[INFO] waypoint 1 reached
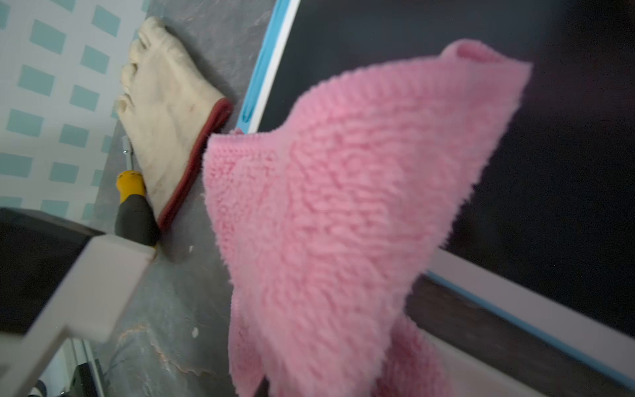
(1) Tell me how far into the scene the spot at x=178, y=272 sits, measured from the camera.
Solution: Approx. 19.2 cm.
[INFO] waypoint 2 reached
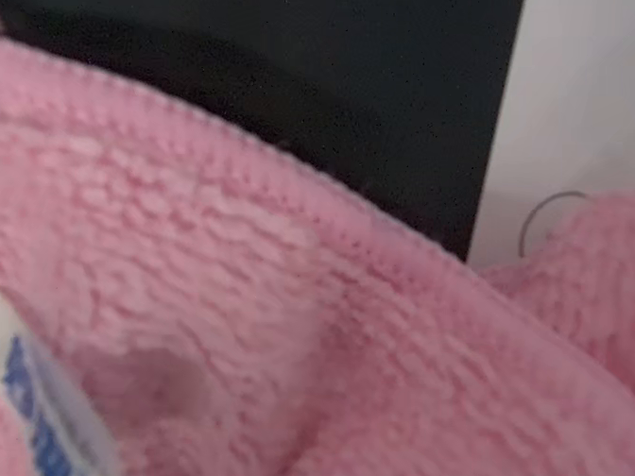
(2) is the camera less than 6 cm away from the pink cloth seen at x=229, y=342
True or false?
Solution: False.
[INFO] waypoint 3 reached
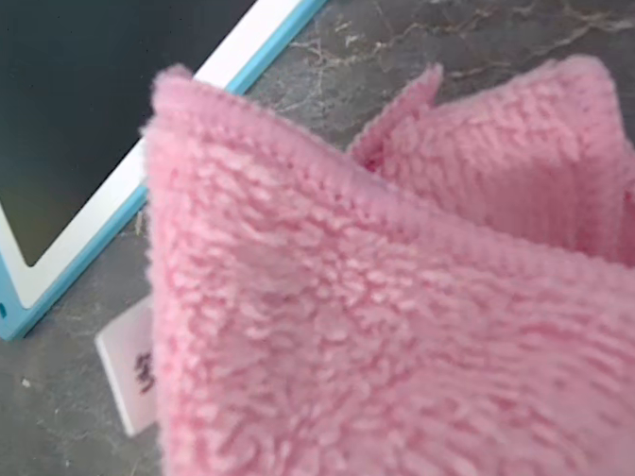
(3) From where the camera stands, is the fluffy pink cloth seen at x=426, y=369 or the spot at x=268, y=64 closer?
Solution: The fluffy pink cloth seen at x=426, y=369.
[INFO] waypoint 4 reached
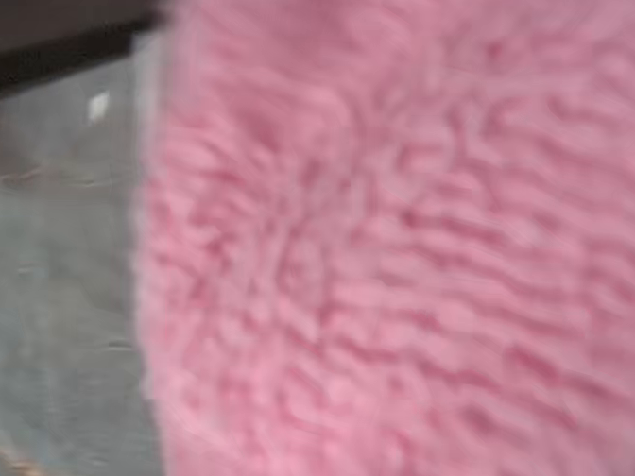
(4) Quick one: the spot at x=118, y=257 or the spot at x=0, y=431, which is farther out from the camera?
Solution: The spot at x=0, y=431.
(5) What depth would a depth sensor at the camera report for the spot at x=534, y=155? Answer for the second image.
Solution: Approx. 9.0 cm.
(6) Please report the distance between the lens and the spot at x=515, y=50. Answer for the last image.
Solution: Approx. 6.0 cm.
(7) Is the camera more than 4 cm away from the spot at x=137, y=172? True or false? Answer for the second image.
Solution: True.
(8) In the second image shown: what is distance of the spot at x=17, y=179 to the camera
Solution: Approx. 7.8 cm.
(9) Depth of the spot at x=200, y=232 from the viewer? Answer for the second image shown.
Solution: Approx. 8.0 cm.
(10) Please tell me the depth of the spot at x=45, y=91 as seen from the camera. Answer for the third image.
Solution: Approx. 20.5 cm.
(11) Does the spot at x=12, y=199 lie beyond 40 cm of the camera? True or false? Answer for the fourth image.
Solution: False.
